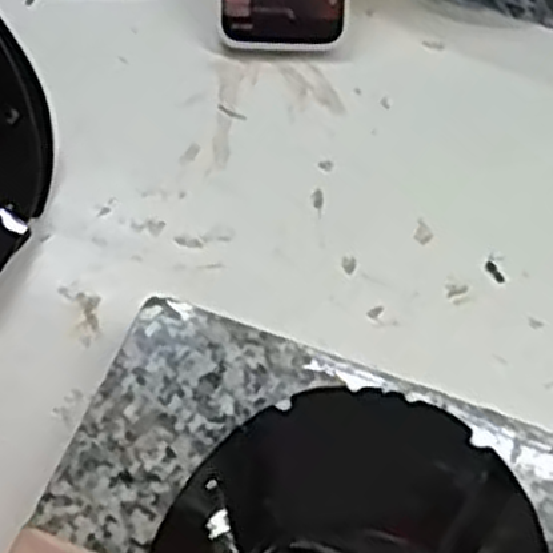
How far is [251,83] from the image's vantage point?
62.5 centimetres

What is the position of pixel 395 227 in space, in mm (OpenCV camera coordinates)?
(65, -27, 570)

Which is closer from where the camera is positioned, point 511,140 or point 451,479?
point 451,479

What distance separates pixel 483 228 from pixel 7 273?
255mm

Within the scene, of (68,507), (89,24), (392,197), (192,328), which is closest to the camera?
(68,507)

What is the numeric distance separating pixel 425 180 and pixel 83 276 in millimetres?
197

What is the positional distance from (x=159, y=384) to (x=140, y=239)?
0.104m

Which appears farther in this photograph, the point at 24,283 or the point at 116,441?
the point at 24,283

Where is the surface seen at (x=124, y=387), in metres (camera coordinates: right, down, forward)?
(-0.069, 0.050, 0.483)

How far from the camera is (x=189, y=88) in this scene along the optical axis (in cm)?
61.9

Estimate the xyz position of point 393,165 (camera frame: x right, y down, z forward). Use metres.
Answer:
(0.067, -0.063, 0.596)

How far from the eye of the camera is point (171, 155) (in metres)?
0.589

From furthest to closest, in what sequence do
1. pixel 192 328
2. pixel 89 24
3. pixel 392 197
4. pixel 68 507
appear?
pixel 89 24 → pixel 392 197 → pixel 192 328 → pixel 68 507

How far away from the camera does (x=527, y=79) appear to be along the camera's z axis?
636mm

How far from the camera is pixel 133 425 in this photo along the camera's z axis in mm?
475

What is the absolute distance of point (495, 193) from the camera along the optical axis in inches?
23.15

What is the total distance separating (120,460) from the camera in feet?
1.527

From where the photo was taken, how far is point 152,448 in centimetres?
46.9

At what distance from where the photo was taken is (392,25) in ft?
2.154

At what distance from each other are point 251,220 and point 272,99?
0.092m

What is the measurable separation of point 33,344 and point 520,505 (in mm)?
242

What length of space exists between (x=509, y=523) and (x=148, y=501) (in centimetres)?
15.5

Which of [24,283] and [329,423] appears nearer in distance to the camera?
[329,423]
